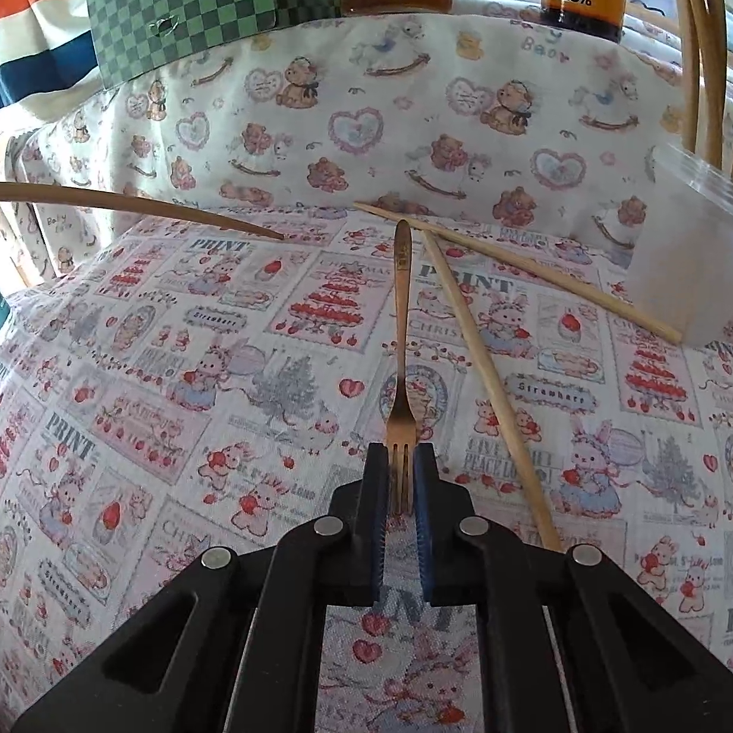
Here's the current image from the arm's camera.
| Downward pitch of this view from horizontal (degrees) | 51 |
